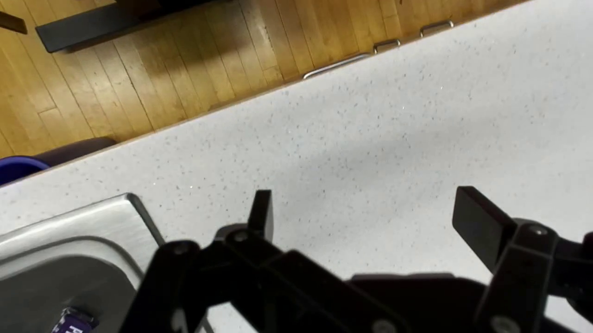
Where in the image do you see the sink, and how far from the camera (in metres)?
(108,217), 0.313 metres

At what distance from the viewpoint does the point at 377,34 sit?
46.35 inches

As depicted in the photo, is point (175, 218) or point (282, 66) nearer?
point (175, 218)

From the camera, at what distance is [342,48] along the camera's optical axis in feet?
3.82

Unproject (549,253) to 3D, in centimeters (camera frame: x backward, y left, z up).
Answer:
(-9.9, -7.3, -2.6)

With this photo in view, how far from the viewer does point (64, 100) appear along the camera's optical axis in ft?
3.42

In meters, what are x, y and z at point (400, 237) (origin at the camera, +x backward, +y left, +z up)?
(-0.391, -0.117, -0.087)

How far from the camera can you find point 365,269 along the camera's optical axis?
39.1 cm

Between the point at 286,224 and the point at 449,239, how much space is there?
202 mm

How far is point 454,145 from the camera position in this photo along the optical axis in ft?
1.24

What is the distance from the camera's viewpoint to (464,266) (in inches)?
16.46

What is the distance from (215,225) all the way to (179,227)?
0.04m

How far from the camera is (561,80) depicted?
38.5cm

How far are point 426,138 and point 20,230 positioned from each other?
402mm

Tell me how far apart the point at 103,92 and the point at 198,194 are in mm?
927

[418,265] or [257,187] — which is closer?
[257,187]

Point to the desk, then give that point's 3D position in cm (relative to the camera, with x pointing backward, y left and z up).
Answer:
[370,148], at (-35.7, -7.5, 1.5)

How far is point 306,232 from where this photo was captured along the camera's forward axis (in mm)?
364

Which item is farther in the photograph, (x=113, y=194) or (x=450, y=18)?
(x=450, y=18)

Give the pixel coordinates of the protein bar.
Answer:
[74, 322]
